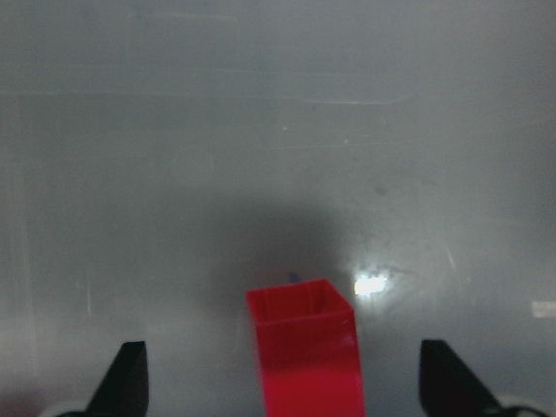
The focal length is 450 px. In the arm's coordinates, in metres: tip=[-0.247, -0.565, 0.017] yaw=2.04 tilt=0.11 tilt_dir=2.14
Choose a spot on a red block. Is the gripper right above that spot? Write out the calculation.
Red block: at (306, 354)
Where the gripper would land: (285, 346)
Gap right in the image ≈ 0.001 m
Gap up in the image ≈ 0.009 m
Image right, in the arm's axes = (cos(yaw), sin(yaw)) = (cos(2.04), sin(2.04)) = (-0.452, 0.892)
Image up, in the arm's axes = (-sin(yaw), cos(yaw)) = (-0.892, -0.452)
Move = gap right × image right + gap up × image up = 0.001 × (-0.452, 0.892) + 0.009 × (-0.892, -0.452) = (-0.008, -0.003) m
Goal = tip + move = (-0.247, -0.565) + (-0.008, -0.003) = (-0.255, -0.568) m
Length of the move = √((-0.008)² + (-0.003)²) = 0.009 m
Lined up (within 0.02 m)? 0.009 < 0.02, so yes
